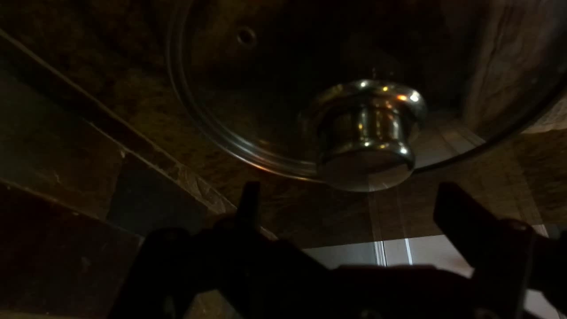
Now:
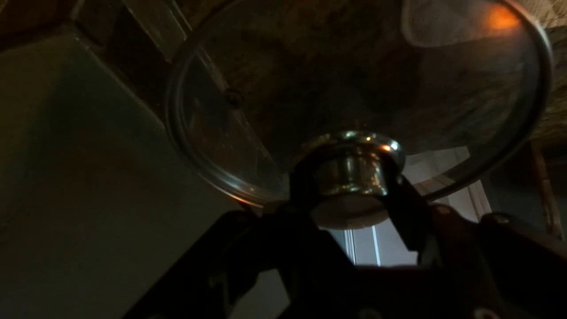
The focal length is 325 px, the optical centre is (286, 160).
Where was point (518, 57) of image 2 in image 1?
out of view
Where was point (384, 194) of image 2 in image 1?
moved
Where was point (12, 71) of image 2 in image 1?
out of view
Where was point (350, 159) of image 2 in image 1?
moved
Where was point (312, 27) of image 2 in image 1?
out of view
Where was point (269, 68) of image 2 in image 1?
out of view
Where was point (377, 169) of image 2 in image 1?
moved
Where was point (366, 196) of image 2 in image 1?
moved
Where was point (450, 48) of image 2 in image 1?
out of view
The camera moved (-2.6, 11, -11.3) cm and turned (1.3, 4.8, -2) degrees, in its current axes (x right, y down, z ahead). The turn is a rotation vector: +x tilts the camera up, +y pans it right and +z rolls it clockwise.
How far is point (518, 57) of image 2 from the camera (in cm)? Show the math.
Same point in image 1: out of view, so can't triangulate
Estimated depth ≈ 14.5 cm
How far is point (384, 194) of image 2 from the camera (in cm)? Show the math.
Same point in image 1: it moved, so can't triangulate
Estimated depth ≈ 14.7 cm
